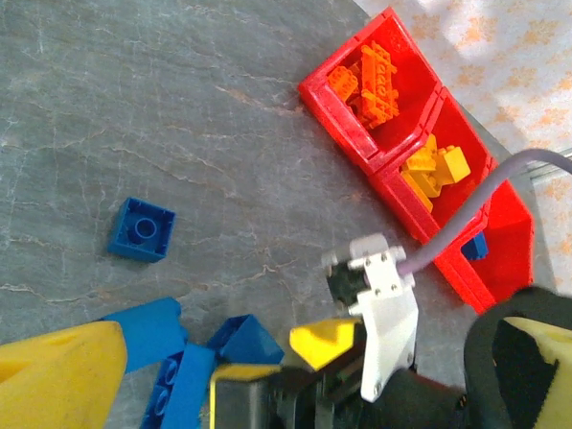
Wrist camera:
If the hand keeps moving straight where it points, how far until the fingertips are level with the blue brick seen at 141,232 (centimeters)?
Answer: Roughly 13.6 centimeters.
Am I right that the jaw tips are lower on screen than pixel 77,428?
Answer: No.
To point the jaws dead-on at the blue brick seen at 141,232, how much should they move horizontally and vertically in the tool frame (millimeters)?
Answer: 106 millimeters left; 51 millimeters down.
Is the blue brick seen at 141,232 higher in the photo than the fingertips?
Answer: Yes.
